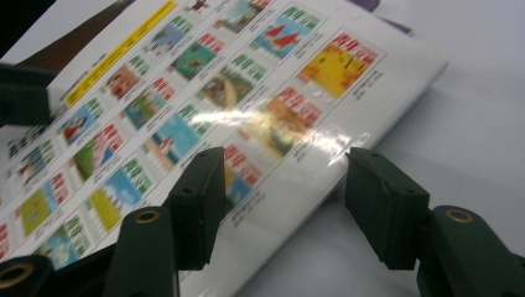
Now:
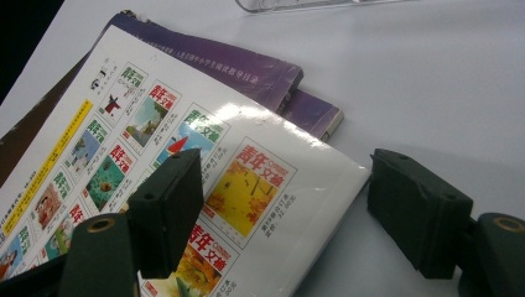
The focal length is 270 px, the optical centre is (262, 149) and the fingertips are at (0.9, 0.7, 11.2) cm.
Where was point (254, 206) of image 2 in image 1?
[347, 76]
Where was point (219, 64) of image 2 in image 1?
out of view
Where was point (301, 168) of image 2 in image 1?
[390, 53]
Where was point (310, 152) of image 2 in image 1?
[399, 42]
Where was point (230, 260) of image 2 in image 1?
[322, 115]
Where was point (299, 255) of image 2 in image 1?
[379, 119]
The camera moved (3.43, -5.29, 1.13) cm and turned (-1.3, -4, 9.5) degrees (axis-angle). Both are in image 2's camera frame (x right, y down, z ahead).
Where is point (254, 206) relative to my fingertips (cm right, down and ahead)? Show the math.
Same point in image 1: (347, 76)
Lens distortion: small
Without the rotation = (347, 76) rotated by (1.3, 4, -9.5) degrees = (355, 53)
Parallax in y = 53 - 206 = -153 px
Pixels from centre = 53 - 149 = -96 px
Depth = (focal length · move down - pixels from centre · move ahead) / parallax = (270 · (-5.29) - (-96) · 1.13) / (-153) = (-1428.3 - (-108.48)) / (-153) = -1319.82 / (-153) = 8.6 cm
Right of the camera = (x - centre x) · depth / focal length = (254 - 262) · 8.6 / 270 = -0.3 cm
Down from the camera = (y - centre y) · depth / focal length = (206 - 149) · 8.6 / 270 = 1.8 cm
From the fingertips = (right, down, depth) - fingertips = (-0.3, 1.8, 8.6) - (0.9, 0.7, 11.2) = (-1.2, 1.1, -2.6) cm
Is that point where the fingertips would close? maybe
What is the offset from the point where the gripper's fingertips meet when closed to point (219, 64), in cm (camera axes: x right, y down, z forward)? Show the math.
Same point in image 1: out of view, so can't triangulate
Depth ≈ 15.6 cm
Right of the camera = (x - centre x) · depth / focal length = (219 - 262) · 15.6 / 270 = -2.5 cm
Down from the camera = (y - centre y) · depth / focal length = (64 - 149) · 15.6 / 270 = -4.9 cm
From the fingertips = (right, down, depth) - fingertips = (-2.5, -4.9, 15.6) - (0.9, 0.7, 11.2) = (-3.4, -5.6, 4.4) cm
Is that point where the fingertips would close? no
